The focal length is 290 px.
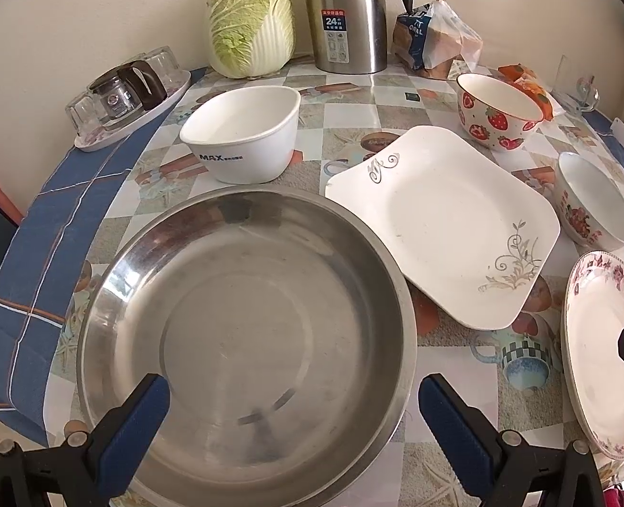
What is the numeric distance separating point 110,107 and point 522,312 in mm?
615

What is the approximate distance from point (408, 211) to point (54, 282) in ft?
1.26

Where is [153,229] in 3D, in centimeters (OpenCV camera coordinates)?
(-13.0, -2.3, 21.7)

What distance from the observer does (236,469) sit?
0.460ft

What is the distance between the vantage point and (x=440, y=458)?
134mm

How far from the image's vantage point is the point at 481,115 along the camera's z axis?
0.25m

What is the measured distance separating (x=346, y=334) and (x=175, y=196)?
0.23 metres

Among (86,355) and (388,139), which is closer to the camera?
(86,355)

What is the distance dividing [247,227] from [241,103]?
0.511 ft

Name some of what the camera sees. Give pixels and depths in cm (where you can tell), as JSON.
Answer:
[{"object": "white oval bowl", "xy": [242, 131], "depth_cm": 31.2}, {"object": "steel thermos jug", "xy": [344, 15]}, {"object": "square white plate", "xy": [442, 221], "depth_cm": 22.5}, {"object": "cabbage", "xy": [251, 21]}, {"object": "large steel pan", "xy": [242, 340], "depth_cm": 19.0}]

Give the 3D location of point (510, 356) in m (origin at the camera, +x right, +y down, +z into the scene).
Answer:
(0.141, 0.067, 0.162)

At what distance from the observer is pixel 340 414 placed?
0.515 feet

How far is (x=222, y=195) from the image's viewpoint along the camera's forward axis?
226mm

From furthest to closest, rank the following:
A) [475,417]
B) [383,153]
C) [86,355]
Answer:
[383,153]
[86,355]
[475,417]

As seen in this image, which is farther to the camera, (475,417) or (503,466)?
(475,417)

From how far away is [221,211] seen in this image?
9.14 inches

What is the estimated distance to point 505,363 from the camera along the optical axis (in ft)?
0.53

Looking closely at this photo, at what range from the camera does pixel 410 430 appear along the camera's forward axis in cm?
14.6
